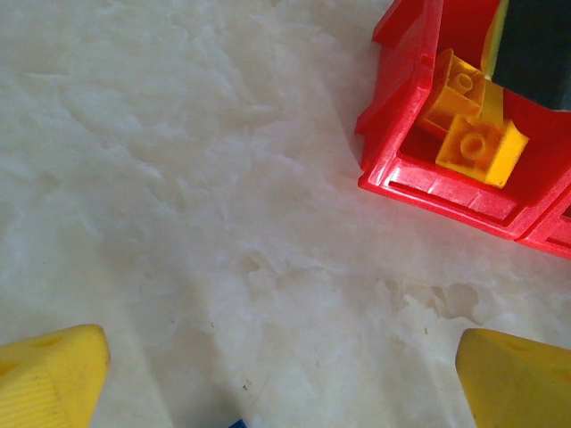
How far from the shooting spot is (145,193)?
20.5 centimetres

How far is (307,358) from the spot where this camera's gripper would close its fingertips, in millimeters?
123

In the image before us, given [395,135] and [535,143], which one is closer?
[395,135]

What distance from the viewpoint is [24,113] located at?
0.649 ft

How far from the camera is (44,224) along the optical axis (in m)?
0.186

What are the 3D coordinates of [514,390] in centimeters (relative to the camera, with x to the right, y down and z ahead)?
(4.9, 3.7, 7.3)

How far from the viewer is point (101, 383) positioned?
9.2 cm

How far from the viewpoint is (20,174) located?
189mm

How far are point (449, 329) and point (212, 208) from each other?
17.8 centimetres

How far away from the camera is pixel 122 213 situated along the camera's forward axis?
199 millimetres

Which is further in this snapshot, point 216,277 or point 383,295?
point 383,295

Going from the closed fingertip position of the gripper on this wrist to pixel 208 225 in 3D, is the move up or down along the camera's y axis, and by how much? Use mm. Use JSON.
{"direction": "up", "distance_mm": 29}

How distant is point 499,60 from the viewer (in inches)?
6.04

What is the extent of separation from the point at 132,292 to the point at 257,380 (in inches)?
3.32

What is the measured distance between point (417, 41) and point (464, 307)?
177 mm

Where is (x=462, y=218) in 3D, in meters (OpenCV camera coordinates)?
(0.120, 0.001, 0.229)

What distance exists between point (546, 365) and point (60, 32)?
28.1 centimetres

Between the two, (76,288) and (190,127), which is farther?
(190,127)

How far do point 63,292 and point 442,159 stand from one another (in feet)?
0.787

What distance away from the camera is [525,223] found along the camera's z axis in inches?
8.98

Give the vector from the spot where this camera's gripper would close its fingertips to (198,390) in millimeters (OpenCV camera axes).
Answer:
(-44, 58, 92)

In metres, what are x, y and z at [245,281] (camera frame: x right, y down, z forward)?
(-0.020, 0.038, 0.208)

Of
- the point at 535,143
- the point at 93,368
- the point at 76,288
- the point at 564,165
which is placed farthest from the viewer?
the point at 535,143

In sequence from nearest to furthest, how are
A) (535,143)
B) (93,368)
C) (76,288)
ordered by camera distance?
(93,368), (76,288), (535,143)

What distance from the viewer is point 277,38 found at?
0.262 m

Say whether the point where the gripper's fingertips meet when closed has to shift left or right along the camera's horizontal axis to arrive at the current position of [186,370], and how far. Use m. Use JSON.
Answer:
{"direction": "left", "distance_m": 0.050}

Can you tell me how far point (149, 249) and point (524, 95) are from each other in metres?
0.196
